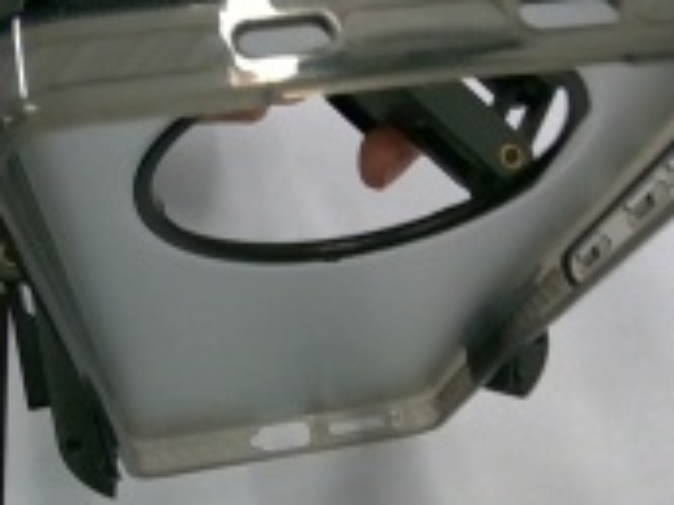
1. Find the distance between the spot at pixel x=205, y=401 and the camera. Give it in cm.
roughly 18.0 centimetres
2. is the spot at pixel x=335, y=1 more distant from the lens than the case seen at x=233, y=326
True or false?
false
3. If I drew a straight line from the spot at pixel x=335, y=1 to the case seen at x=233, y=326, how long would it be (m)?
roughly 0.081 metres
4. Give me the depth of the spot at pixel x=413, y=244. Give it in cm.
roughly 12.6 centimetres
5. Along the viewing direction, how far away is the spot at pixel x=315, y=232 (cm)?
roughly 30.9 centimetres
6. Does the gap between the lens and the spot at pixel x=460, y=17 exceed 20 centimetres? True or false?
false
